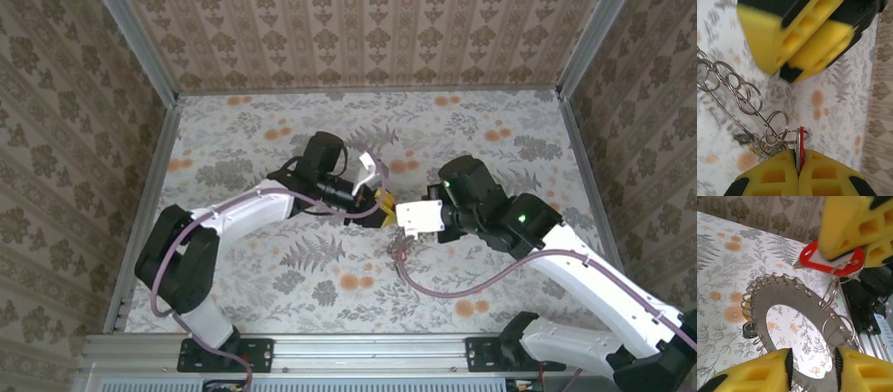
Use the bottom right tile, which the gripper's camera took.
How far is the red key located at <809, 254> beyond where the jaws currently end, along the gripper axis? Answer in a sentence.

The red key located at <809, 254> is 4.2 centimeters ahead.

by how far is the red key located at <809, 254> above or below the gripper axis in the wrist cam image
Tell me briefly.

Around 4.9 centimeters up, I think.

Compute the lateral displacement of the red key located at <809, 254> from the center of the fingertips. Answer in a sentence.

It's 0.3 centimeters to the left.

